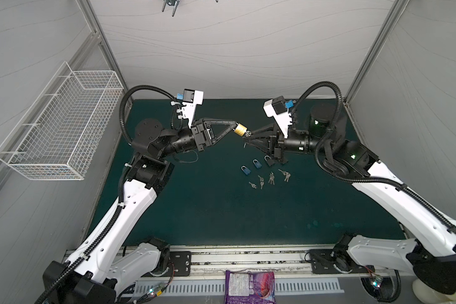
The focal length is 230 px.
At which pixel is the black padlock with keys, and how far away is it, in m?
(270, 162), 1.000 m
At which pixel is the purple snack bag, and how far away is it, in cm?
(243, 290), 68.8 cm
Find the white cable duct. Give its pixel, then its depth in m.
(142, 289), 0.709 m
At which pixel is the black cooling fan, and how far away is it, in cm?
(381, 288), 73.5 cm
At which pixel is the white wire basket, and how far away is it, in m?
(56, 139), 0.688 m
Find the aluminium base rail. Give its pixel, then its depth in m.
(209, 261), 0.766 m
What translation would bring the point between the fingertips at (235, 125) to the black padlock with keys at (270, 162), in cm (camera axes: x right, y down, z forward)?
16.3, 16.9, 43.0
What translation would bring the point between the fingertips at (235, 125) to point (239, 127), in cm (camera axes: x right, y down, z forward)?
1.1, 0.6, 0.1
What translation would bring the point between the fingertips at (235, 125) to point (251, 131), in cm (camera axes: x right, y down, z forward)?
4.2, 1.5, 1.0
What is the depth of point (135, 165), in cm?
53.6
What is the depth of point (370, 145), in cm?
111.2
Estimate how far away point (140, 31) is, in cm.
97.1
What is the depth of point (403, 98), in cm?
88.2
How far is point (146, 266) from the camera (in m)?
0.596
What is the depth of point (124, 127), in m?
0.451
